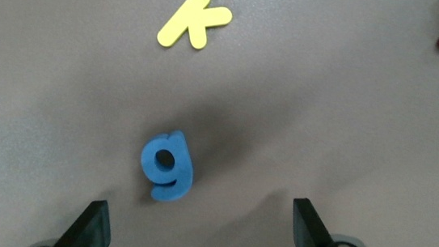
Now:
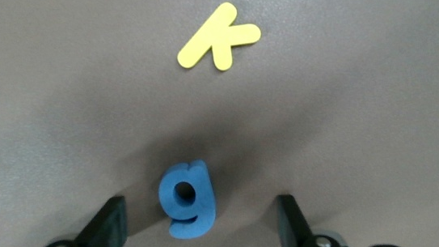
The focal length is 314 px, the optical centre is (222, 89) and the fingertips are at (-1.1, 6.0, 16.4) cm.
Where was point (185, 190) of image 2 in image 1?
[165, 158]
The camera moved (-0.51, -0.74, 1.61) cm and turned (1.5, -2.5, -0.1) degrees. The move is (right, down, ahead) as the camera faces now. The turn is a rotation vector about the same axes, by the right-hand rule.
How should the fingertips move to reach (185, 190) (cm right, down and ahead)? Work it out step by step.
Same point in image 1: (165, 158)
Lens distortion: small
Corrected for the turn = (165, 158) rotated by (-1.5, 2.5, 0.1) degrees = (179, 166)
Parallax in y = 166 - 190 = -24 px
Pixels from centre = 166 - 89 = 77 px
Depth = (focal length * move down - pixels from centre * move ahead) / parallax = (314 * (-0.74) - 77 * 1.61) / (-24) = (-232.36 - 123.97) / (-24) = -356.33 / (-24) = 14.8 cm
Right of the camera = (x - centre x) * depth / focal length = (185 - 222) * 14.8 / 314 = -1.7 cm
Down from the camera = (y - centre y) * depth / focal length = (190 - 89) * 14.8 / 314 = 4.8 cm
From the fingertips = (right, down, depth) - fingertips = (-1.7, 4.8, 14.8) - (-1.1, 6.0, 16.4) = (-0.6, -1.2, -1.6) cm
Between the fingers? maybe
